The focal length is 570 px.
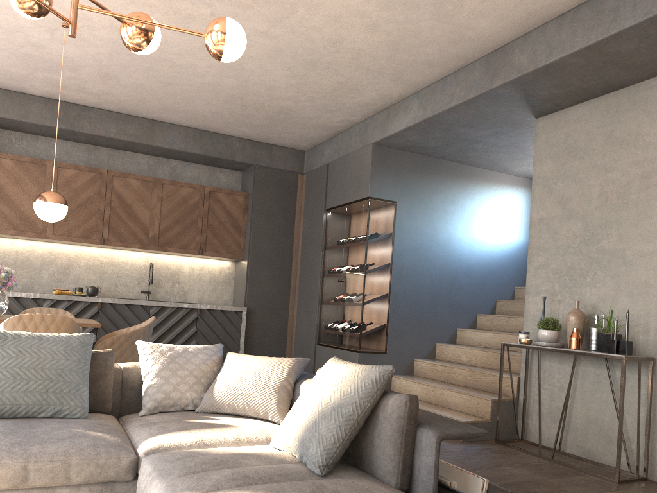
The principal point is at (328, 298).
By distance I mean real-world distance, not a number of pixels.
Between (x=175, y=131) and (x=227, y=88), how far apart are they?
4.84 feet

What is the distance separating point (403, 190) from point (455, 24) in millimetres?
2238

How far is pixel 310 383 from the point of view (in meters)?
2.49

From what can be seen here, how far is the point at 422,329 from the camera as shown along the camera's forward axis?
6.23 meters

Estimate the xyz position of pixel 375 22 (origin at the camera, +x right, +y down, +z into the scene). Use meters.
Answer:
(0.33, -1.97, 4.04)

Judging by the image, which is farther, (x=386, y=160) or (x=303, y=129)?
(x=303, y=129)

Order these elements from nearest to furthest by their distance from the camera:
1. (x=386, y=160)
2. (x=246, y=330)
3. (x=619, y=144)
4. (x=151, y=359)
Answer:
(x=151, y=359), (x=619, y=144), (x=386, y=160), (x=246, y=330)

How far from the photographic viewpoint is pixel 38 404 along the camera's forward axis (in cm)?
264

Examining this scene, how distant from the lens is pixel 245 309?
275 inches

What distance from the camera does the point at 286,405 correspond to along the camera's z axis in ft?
9.80

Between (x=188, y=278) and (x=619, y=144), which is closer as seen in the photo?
(x=619, y=144)

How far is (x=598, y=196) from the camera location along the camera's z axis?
4.29 m

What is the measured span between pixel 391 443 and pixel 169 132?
18.4 feet

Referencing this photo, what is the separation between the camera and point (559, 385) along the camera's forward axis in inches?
176

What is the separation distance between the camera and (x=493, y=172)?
262 inches

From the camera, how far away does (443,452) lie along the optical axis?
4.16m

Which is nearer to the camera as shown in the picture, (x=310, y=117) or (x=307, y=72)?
(x=307, y=72)

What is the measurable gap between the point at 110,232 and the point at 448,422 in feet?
17.7

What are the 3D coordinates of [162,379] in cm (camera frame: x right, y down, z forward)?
(-90, 43, 306)

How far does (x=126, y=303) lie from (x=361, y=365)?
4.70 meters

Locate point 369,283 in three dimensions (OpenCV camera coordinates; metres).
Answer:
(0.43, -0.16, 5.92)

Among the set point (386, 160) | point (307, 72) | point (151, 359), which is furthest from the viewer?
point (386, 160)

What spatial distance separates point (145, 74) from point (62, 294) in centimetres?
256
